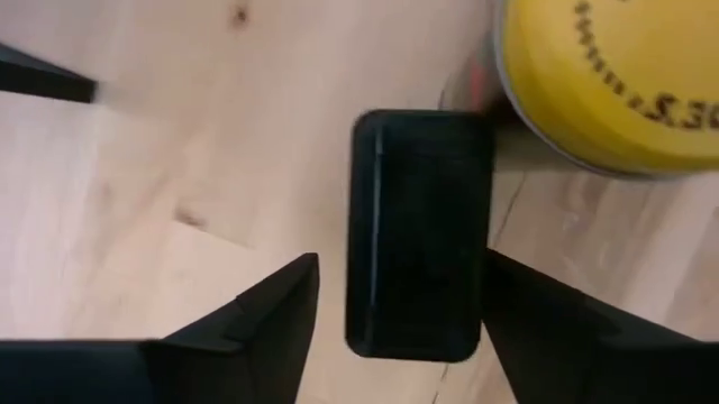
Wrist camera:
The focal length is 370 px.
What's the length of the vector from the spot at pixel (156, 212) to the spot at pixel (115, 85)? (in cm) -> 6.1
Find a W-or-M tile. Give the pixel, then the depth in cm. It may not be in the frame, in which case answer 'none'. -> none
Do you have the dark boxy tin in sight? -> yes
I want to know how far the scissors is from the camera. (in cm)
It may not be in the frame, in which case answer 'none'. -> none
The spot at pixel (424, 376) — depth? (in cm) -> 16.9
